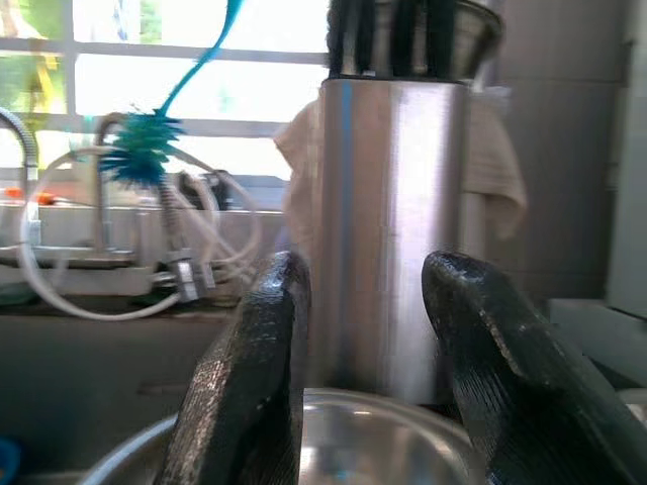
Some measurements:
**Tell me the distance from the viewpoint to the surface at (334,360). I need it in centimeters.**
approximately 30.8 centimeters

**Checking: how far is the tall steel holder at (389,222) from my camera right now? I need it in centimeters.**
approximately 30.1 centimeters

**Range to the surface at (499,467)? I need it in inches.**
approximately 2.6 inches

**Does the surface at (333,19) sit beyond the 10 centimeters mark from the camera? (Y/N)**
Y

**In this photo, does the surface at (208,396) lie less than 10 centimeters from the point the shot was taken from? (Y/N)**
Y

